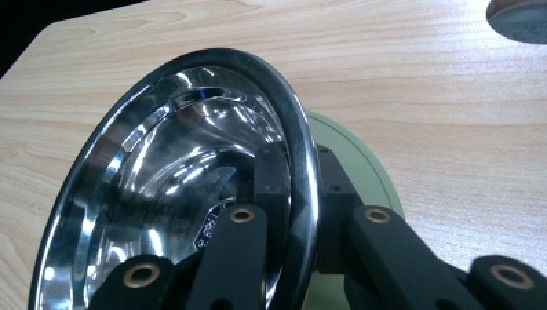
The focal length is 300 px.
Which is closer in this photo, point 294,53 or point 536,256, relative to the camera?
point 536,256

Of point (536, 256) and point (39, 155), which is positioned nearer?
point (536, 256)

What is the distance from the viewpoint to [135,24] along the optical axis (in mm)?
311

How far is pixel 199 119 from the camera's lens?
6.41 inches

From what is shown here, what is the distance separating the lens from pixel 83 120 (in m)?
0.256

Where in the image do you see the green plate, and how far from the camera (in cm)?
(360, 157), 14.1 cm

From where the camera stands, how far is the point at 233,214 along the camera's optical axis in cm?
7.3

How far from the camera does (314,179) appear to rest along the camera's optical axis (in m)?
0.081

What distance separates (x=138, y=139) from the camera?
0.169 m

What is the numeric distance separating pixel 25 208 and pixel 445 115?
29.1cm

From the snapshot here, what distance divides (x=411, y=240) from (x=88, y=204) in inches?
6.33

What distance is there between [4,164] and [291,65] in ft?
0.923

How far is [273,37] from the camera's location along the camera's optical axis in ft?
0.705

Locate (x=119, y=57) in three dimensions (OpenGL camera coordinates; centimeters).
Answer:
(-15.3, 9.7, -28.9)

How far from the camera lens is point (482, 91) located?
0.458 feet

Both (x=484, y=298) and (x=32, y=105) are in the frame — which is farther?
(x=32, y=105)

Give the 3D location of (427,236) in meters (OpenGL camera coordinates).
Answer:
(0.061, -0.032, -0.119)

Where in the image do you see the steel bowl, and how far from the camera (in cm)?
(172, 193), 16.4 cm

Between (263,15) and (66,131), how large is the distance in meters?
0.197
